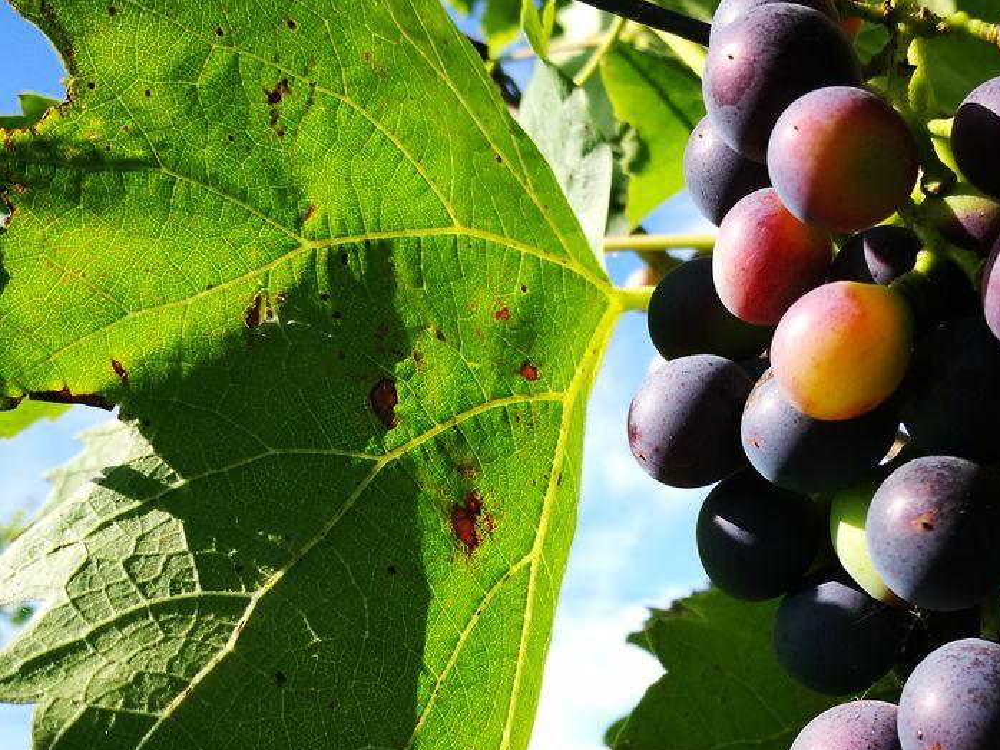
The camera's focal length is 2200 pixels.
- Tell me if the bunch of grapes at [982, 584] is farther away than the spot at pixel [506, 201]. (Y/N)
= N
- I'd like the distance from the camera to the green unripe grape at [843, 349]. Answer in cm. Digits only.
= 23.4
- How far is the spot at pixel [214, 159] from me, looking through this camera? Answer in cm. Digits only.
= 25.3
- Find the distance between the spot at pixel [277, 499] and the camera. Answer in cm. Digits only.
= 25.8
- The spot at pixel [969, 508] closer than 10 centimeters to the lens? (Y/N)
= N
